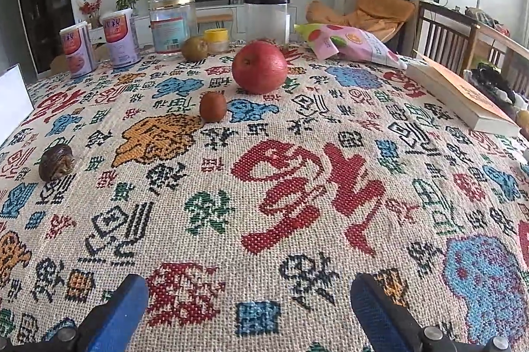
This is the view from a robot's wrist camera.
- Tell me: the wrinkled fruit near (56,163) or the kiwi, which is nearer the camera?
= wrinkled fruit
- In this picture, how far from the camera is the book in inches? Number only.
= 11.3
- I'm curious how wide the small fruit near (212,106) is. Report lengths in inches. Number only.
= 1.1
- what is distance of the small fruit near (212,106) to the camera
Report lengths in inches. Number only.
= 10.1
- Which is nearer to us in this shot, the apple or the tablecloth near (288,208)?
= tablecloth
